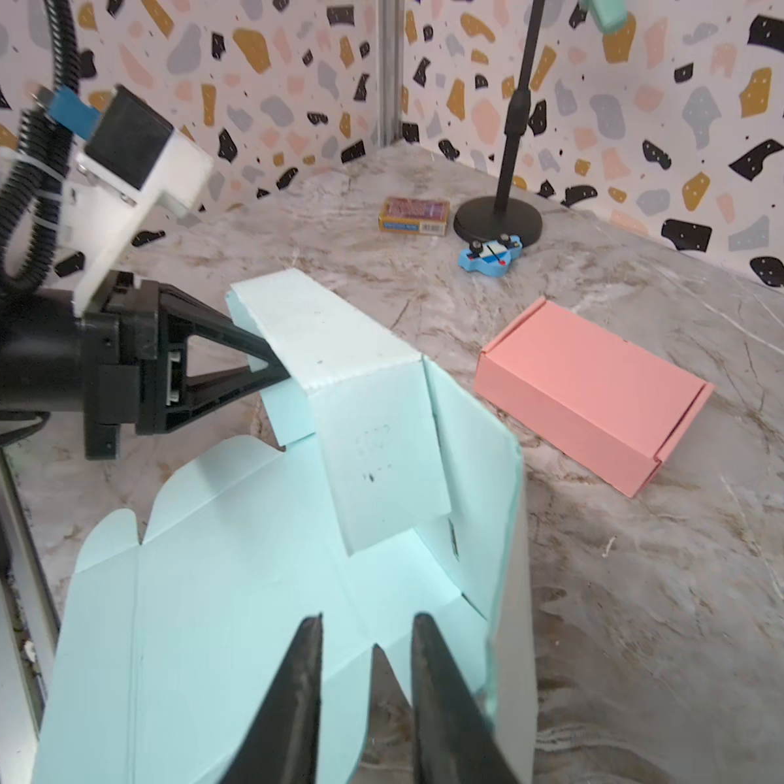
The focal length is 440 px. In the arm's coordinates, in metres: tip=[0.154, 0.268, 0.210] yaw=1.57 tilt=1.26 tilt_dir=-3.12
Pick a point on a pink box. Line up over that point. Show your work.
Pink box: at (614, 404)
Where the gripper would land: (387, 771)
Offset right in the image ≈ 0.184 m
Offset up in the image ≈ 0.196 m
Image right, in the arm's axes = (cos(yaw), sin(yaw)) = (cos(1.57), sin(1.57)) = (0.001, 1.000)
Image up, in the arm's axes = (-sin(yaw), cos(yaw)) = (-1.000, 0.001)
Move = offset right × image right + offset up × image up = 0.184 × (0.001, 1.000) + 0.196 × (-1.000, 0.001) = (-0.196, 0.184) m
New position = tip + move = (0.154, 0.268) + (-0.196, 0.184) = (-0.042, 0.452) m
Length of the move = √((-0.196)² + 0.184²) = 0.269 m
Lined up already (within 0.02 m)? 0.269 ≥ 0.02, so no
